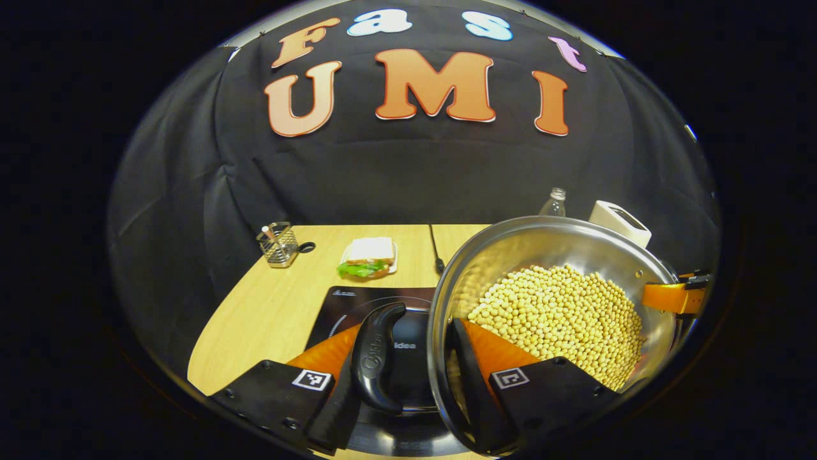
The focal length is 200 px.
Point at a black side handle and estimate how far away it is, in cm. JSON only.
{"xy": [373, 350], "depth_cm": 8.7}
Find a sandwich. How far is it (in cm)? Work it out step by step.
Location: (370, 251)
Edge pixels: (344, 257), (394, 257)
Span in pixels = 394 − 344 = 50 px
Physical span ≈ 11.1 cm
Depth = focal length × physical span / span in pixels = 200 × 11.1 / 50 = 44.4 cm
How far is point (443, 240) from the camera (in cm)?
57.4
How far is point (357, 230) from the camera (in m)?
0.629
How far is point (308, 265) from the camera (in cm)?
46.3
